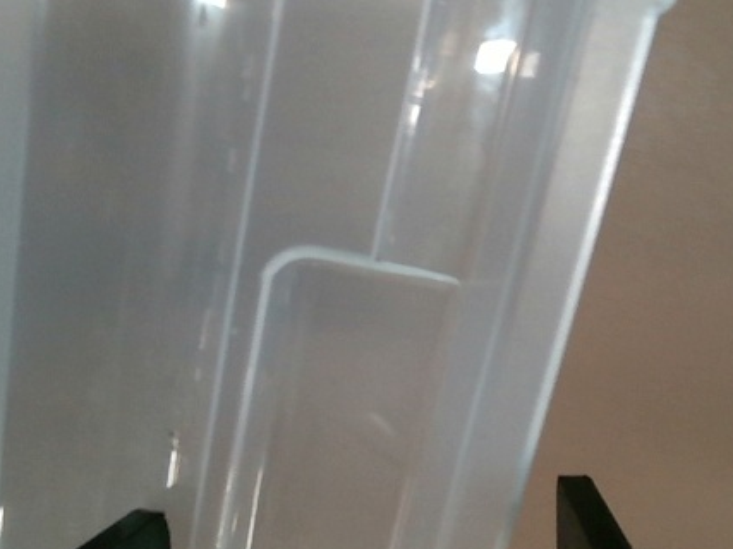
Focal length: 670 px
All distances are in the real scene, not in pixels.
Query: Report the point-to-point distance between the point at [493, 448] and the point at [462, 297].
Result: It's about 70 millimeters.
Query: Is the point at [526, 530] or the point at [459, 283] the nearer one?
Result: The point at [459, 283] is nearer.
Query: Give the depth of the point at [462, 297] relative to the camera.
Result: 295 millimeters or so.
